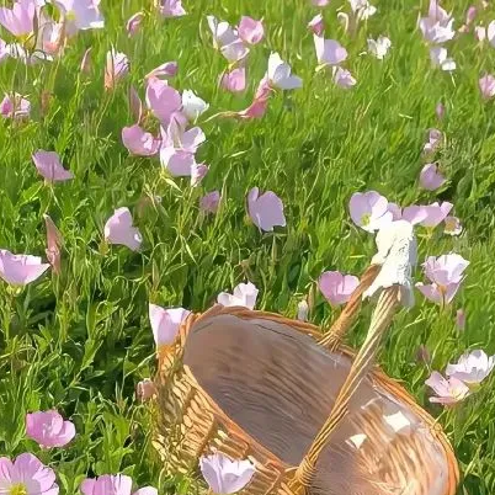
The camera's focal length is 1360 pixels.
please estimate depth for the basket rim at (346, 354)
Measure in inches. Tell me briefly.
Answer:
The basket rim at (346, 354) sits about 42.7 inches away.
